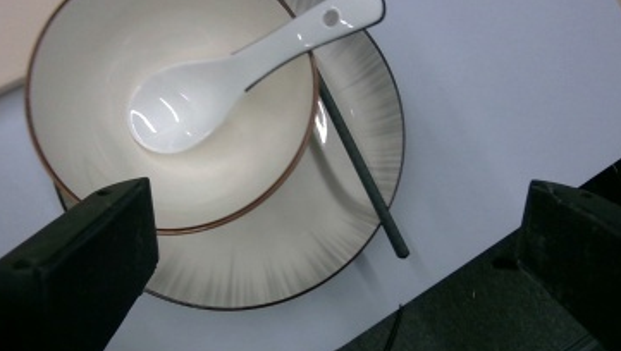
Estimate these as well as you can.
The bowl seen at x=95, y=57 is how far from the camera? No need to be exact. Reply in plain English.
It's about 0.17 m away.

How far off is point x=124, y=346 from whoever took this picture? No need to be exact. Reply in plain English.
Roughly 0.21 m from the viewpoint.

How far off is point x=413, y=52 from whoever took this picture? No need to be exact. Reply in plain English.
Point x=413, y=52 sits about 0.24 m away.

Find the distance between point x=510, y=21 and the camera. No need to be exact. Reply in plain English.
Looks like 0.26 m.

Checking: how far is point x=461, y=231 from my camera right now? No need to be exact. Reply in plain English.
Around 0.24 m.

